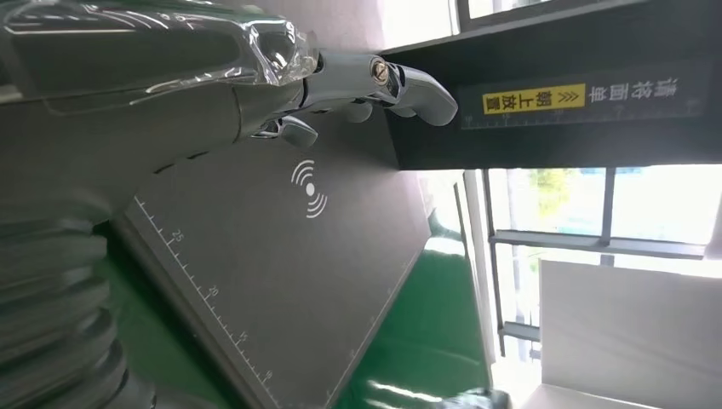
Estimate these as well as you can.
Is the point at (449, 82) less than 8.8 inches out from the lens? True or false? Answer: False
